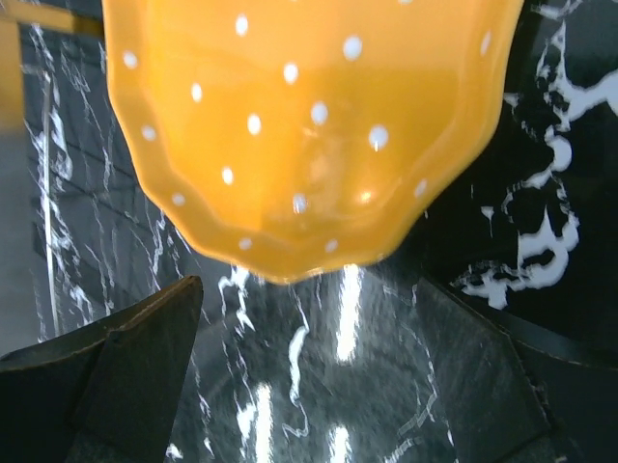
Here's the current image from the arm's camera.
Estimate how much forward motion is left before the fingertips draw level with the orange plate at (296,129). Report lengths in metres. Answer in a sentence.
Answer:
I'd say 0.06 m.
